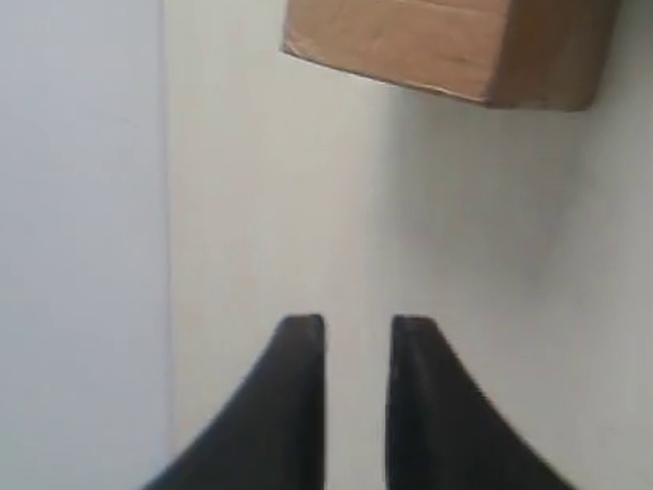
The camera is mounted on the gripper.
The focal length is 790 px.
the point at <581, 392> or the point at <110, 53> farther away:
the point at <110, 53>
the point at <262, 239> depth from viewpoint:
600 millimeters
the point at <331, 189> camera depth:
542 millimeters
